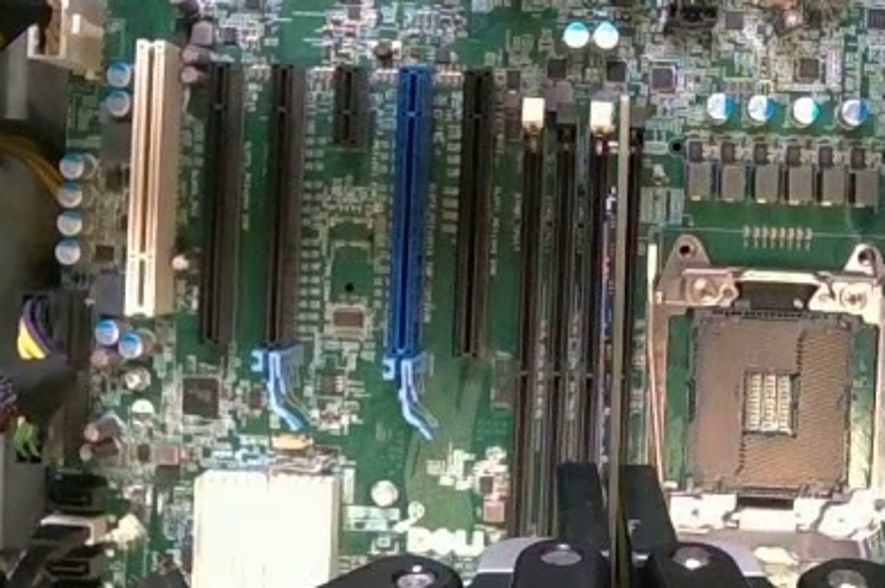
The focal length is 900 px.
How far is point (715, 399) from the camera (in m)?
0.283
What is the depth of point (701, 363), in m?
0.283
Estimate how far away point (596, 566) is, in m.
0.112
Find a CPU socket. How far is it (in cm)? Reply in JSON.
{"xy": [767, 399], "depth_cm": 28.3}
